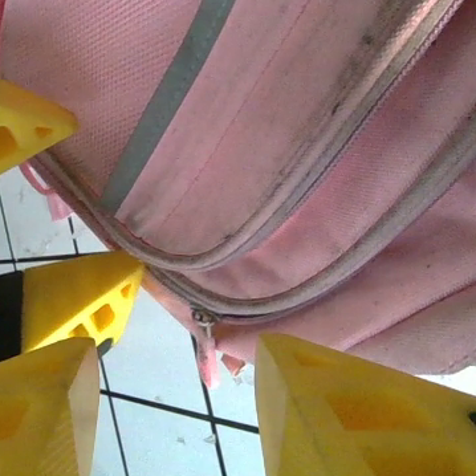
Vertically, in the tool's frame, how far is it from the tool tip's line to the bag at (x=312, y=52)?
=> 3.9 cm up.
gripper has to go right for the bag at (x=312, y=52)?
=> Yes.
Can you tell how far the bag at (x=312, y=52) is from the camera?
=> 13.5 cm.
